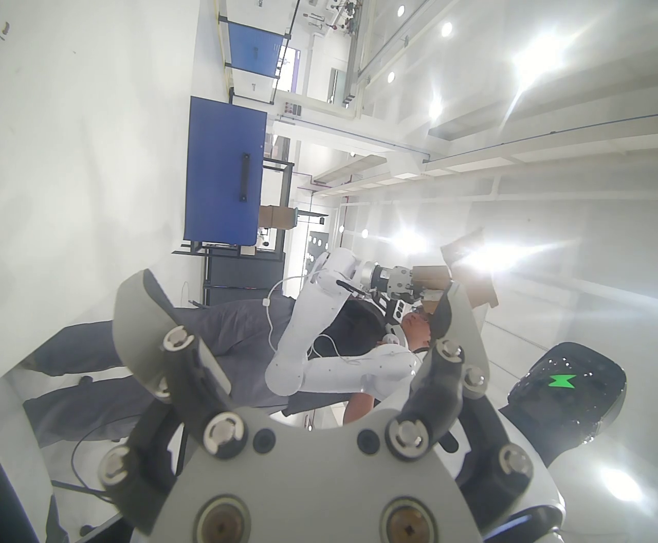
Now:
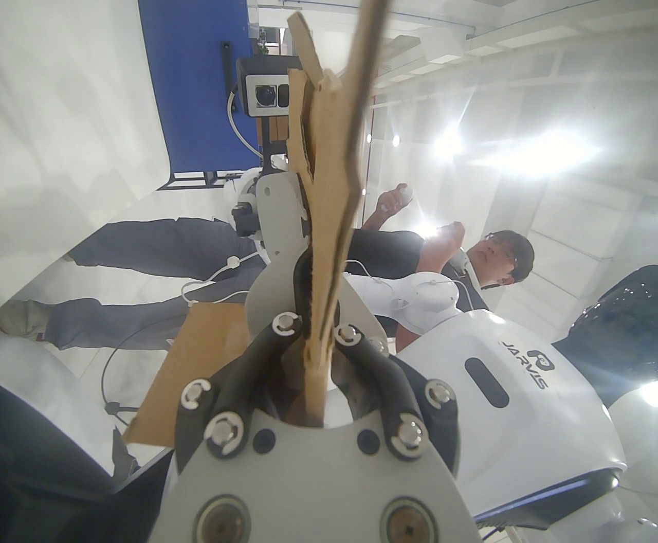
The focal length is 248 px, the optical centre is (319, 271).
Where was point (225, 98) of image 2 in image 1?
[238, 191]
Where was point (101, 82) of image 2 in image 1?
[160, 171]
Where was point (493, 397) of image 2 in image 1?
[446, 444]
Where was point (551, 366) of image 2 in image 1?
hidden
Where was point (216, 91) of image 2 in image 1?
[232, 185]
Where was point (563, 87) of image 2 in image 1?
[501, 203]
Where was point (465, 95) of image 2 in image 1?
[423, 204]
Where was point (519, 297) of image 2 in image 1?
hidden
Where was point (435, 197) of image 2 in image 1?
hidden
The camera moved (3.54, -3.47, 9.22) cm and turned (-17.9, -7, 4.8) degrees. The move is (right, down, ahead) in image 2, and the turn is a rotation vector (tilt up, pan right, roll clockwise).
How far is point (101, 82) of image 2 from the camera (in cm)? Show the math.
In image 1: (160, 171)
Lens distortion: too large to triangulate
Depth ~ 29.4 cm
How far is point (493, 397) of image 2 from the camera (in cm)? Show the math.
In image 1: (446, 444)
Lens distortion: too large to triangulate
Depth ~ 29.9 cm
